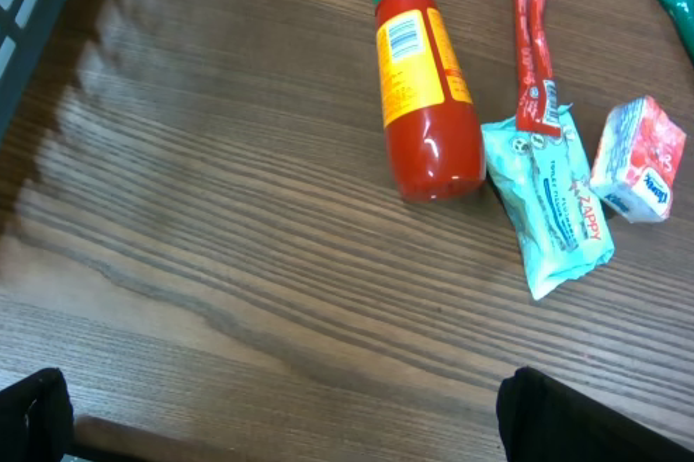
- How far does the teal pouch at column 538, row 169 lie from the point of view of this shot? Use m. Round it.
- 0.31 meters
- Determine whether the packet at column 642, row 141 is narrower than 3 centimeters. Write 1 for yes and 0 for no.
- 0
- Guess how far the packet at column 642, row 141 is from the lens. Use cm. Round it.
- 31 centimeters
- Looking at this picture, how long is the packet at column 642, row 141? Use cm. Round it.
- 8 centimeters
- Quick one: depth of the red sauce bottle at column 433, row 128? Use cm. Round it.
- 28 centimeters
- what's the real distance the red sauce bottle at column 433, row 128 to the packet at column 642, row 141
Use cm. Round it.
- 15 centimeters
